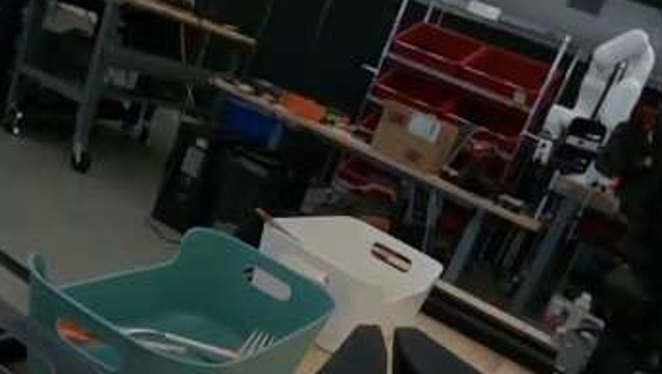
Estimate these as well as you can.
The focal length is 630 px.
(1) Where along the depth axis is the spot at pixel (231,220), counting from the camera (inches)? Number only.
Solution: 125.2
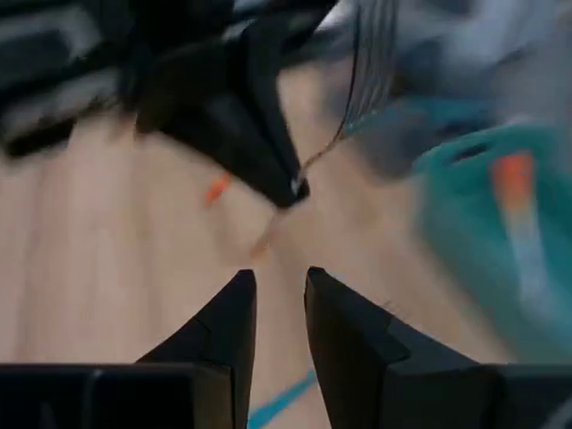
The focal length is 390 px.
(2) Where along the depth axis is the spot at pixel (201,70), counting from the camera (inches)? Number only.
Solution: 6.0
